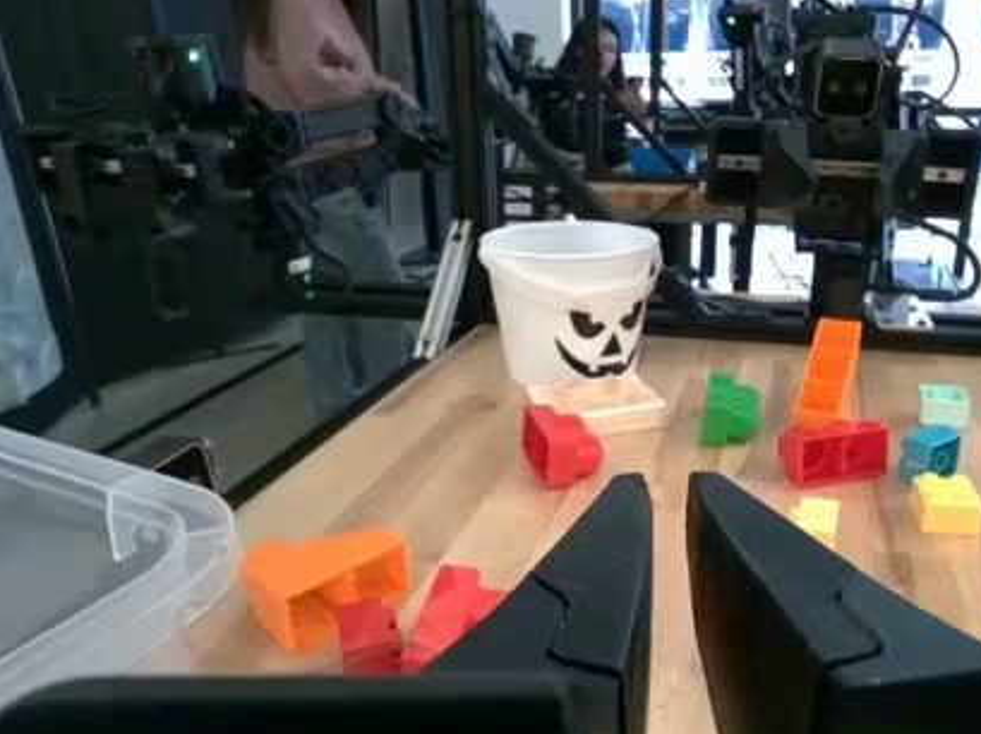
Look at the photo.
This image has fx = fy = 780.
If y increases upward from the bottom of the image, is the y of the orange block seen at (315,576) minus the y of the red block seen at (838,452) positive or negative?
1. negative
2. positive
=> 1. negative
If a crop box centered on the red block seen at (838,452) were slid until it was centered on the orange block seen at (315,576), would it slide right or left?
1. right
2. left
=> 2. left
